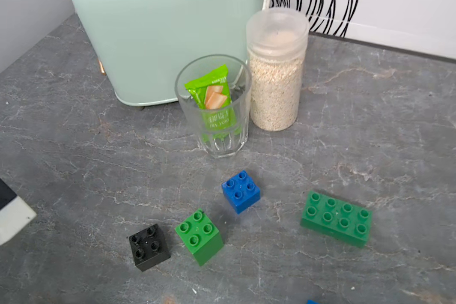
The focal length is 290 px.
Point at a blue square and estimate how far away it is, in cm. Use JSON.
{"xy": [241, 191], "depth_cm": 30.9}
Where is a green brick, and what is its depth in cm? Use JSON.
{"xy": [335, 218], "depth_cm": 28.8}
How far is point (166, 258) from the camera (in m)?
0.299
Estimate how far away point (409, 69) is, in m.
0.418
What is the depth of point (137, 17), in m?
0.312
